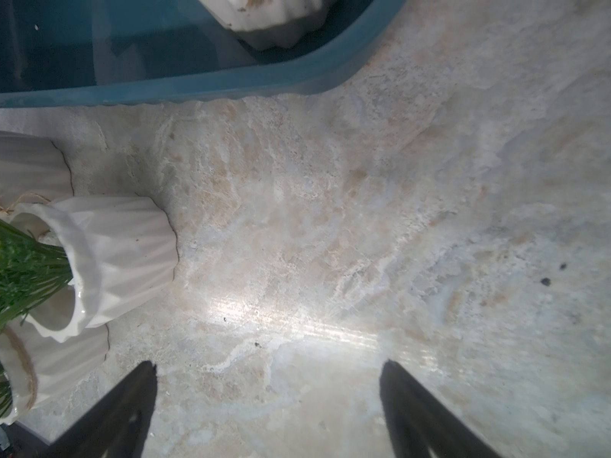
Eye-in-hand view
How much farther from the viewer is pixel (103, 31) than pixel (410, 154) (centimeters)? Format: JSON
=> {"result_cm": 3.1}
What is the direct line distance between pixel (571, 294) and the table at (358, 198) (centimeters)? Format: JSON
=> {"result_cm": 11.7}
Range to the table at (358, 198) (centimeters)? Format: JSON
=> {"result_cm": 16.9}
